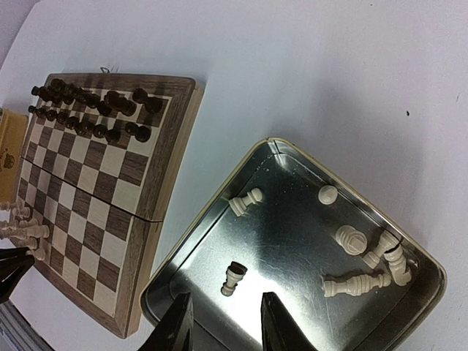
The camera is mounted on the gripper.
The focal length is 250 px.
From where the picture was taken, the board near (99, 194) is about twenty-five centimetres away.
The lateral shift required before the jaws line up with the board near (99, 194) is fourteen centimetres left.
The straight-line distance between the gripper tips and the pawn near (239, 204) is twelve centimetres.
